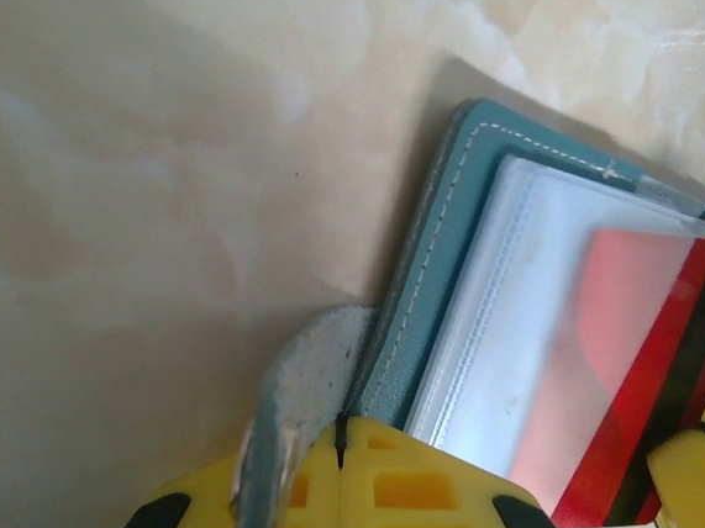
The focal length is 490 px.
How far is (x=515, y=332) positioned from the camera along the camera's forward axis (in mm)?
103

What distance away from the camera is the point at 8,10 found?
1.87 inches

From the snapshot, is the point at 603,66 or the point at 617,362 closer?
the point at 603,66

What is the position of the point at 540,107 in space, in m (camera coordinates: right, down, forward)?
(0.037, -0.031, 0.097)

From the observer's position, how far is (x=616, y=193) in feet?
0.347

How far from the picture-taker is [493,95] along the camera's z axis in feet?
0.290

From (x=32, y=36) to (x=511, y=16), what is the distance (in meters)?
0.073

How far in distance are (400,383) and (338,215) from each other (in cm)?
3.4

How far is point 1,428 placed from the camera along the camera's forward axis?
60 millimetres

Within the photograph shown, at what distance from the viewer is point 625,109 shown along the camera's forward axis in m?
0.113

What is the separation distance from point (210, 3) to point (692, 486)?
0.484 feet

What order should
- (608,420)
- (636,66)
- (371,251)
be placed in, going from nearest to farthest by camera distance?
1. (371,251)
2. (636,66)
3. (608,420)

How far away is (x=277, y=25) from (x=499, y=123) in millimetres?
40

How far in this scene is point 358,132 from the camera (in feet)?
0.247

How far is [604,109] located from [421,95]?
54mm

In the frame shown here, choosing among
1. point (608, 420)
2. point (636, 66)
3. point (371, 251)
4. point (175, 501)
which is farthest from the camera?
point (608, 420)

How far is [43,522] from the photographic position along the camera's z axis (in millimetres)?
68

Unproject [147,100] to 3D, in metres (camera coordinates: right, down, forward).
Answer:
(-0.025, -0.020, 0.057)

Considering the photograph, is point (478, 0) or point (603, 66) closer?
point (478, 0)

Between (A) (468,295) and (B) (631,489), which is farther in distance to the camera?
(B) (631,489)

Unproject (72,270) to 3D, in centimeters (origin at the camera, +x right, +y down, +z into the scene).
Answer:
(-3.5, 0.1, 5.9)

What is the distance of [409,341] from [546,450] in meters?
0.062

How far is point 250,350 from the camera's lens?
7.8 cm
